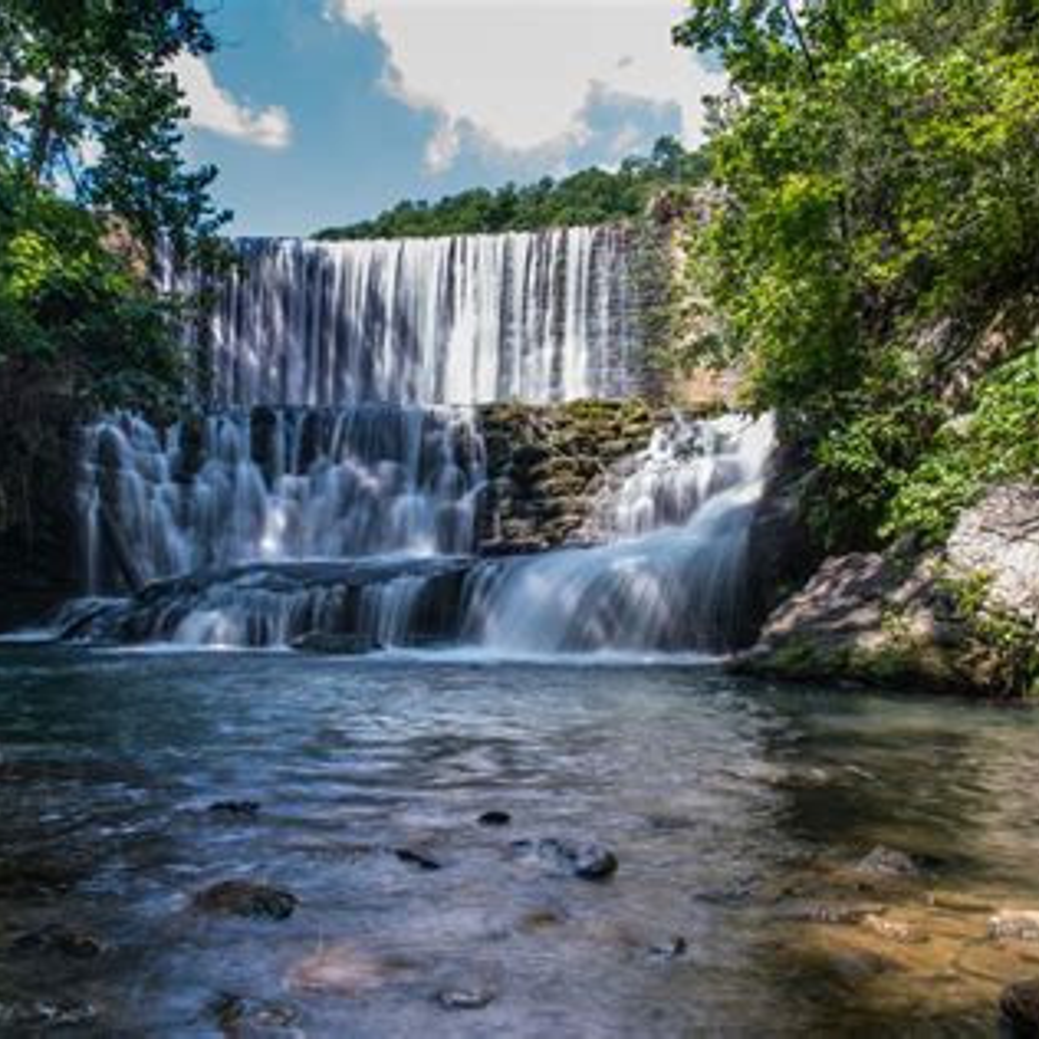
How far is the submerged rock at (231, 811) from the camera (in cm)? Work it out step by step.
Edges: (207, 809), (260, 809)
True size ≈ 25.6 cm
Size in pixels = 260 − 207 = 53 px
Focal length ≈ 1070 px
Depth = focal length × true size ÷ size in pixels = 1070 × 25.6 ÷ 53 = 516.8 cm
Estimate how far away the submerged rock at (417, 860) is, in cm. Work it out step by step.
Edges: (393, 850), (440, 868)
True size ≈ 20.5 cm
Size in pixels = √((440 − 393)² + (868 − 850)²) = 50 px
Depth = focal length × true size ÷ size in pixels = 1070 × 20.5 ÷ 50 = 438.7 cm
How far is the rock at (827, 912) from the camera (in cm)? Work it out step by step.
Edges: (784, 910), (879, 914)
True size ≈ 31.9 cm
Size in pixels = √((879 − 784)² + (914 − 910)²) = 95 px
Depth = focal length × true size ÷ size in pixels = 1070 × 31.9 ÷ 95 = 359.3 cm
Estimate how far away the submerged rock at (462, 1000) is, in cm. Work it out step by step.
Edges: (437, 999), (493, 999)
True size ≈ 15.3 cm
Size in pixels = 493 − 437 = 56 px
Depth = focal length × true size ÷ size in pixels = 1070 × 15.3 ÷ 56 = 292.3 cm
